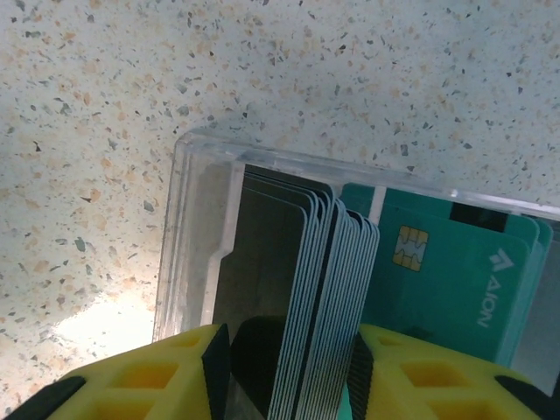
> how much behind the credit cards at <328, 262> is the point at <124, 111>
Approx. 3.9 centimetres
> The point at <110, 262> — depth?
Approx. 12.1 centimetres
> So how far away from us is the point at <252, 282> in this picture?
Approx. 8.4 centimetres
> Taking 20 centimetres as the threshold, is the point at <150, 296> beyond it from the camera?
No
